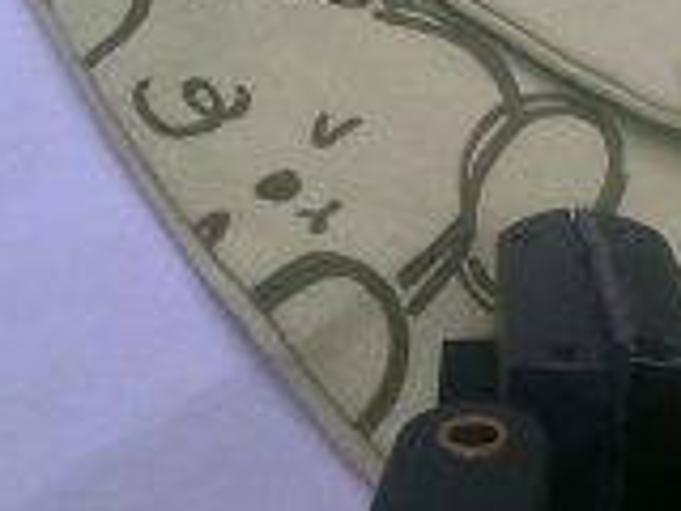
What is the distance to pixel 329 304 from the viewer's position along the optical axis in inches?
4.13

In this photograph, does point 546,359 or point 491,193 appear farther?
point 491,193

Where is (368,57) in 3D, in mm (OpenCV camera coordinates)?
(4, -26, 124)

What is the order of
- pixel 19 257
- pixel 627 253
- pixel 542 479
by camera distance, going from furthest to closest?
1. pixel 19 257
2. pixel 627 253
3. pixel 542 479

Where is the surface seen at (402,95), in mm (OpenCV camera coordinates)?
(8, -21, 121)

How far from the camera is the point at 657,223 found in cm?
10.3

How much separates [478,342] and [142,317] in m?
0.038

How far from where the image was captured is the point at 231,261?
0.107m

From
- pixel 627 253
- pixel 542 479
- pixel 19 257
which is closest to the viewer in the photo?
pixel 542 479

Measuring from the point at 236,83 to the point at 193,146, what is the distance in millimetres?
11

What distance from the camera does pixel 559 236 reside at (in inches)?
3.70

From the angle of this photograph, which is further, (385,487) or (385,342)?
(385,342)

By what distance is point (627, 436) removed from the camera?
0.073 m

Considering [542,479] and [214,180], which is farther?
[214,180]

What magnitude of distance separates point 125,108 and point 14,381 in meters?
0.036

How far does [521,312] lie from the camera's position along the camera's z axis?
8.1 centimetres

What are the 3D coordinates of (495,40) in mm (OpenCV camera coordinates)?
(22, -29, 126)

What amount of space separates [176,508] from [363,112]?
5.3cm

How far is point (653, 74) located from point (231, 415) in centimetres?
6.5

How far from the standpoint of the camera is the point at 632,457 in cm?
7.4

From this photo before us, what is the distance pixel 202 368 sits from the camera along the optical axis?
104 millimetres

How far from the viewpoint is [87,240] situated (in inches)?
4.35
